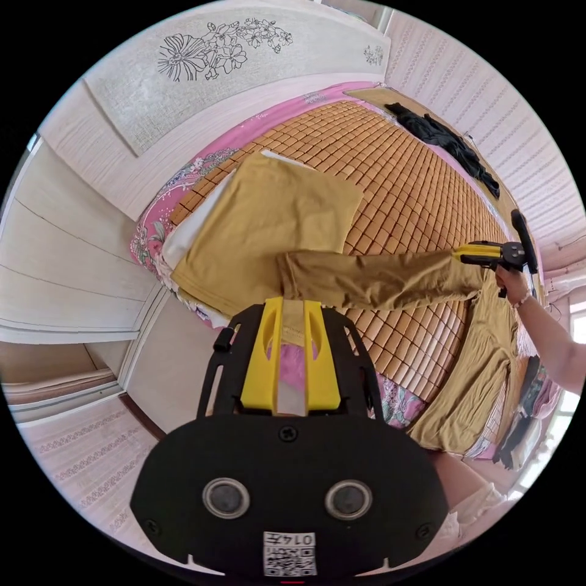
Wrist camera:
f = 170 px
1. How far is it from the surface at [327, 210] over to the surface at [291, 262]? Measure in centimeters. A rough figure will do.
about 14 centimeters
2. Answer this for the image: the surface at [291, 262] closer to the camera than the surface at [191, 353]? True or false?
true
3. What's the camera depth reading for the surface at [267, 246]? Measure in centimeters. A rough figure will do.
about 32 centimeters
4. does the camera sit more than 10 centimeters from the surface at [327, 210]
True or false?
true
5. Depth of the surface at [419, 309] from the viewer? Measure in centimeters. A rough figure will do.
about 36 centimeters
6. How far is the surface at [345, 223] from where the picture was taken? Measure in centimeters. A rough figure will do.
about 33 centimeters
